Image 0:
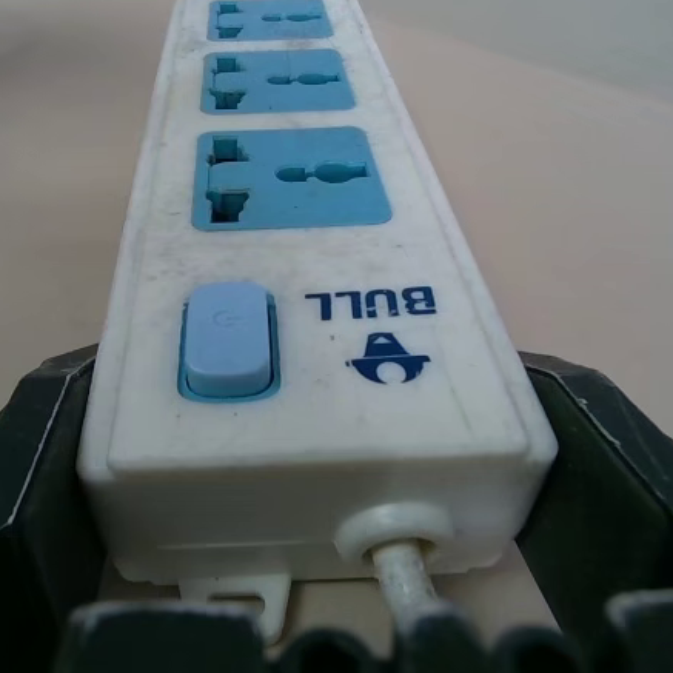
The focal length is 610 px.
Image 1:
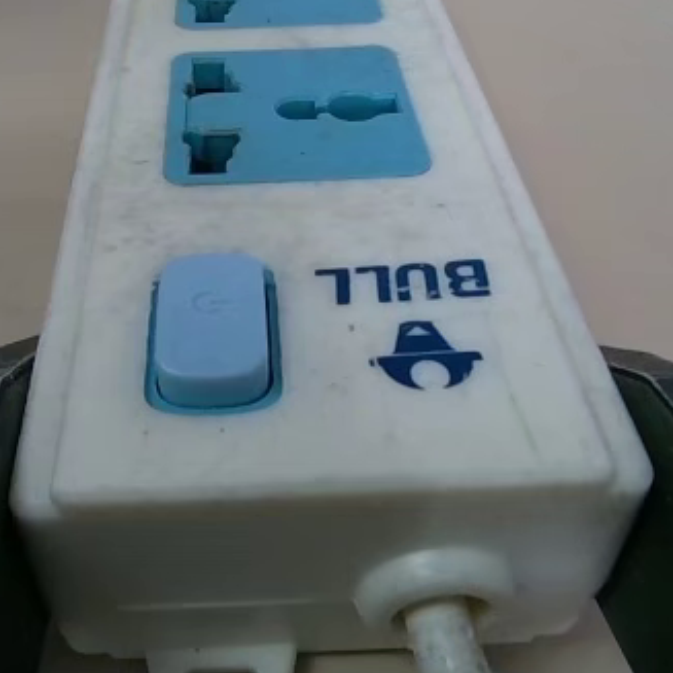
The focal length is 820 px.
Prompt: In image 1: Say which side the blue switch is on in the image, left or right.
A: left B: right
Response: A

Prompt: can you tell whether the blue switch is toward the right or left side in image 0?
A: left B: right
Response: A

